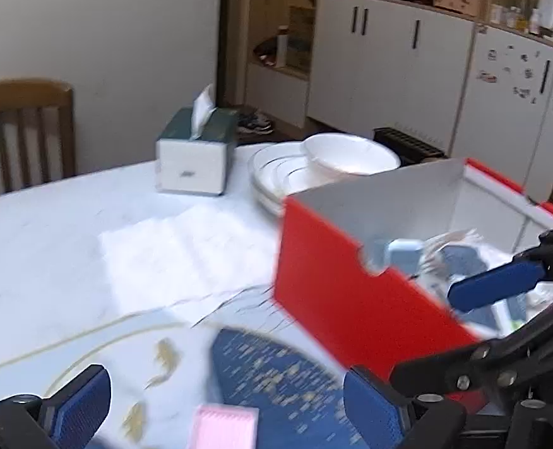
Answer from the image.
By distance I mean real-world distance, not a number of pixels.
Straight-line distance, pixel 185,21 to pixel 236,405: 121 centimeters.
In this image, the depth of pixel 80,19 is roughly 107 centimeters.
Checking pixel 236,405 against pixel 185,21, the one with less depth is pixel 236,405.
